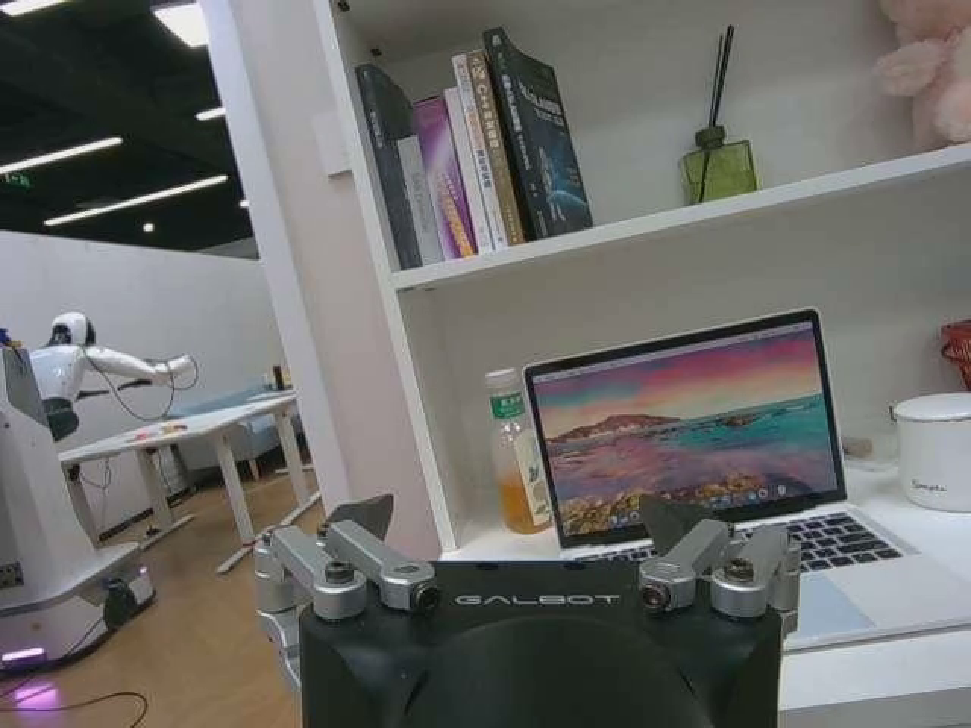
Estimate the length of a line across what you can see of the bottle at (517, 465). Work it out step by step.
True size ≈ 19.9 cm
Endpoints: (498, 370), (531, 532)
Size in the image = sqrt((531 - 498)^2 + (532 - 370)^2) = 165 px
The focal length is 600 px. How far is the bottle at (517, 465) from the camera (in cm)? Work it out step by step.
Depth = focal length * true size / size in the image = 600 * 19.9 / 165 = 72.4 cm
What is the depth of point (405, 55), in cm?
84.4
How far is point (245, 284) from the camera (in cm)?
638.9
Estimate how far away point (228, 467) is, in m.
2.71
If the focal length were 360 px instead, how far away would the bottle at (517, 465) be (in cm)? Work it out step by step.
Depth = focal length * true size / size in the image = 360 * 19.9 / 165 = 43.4 cm
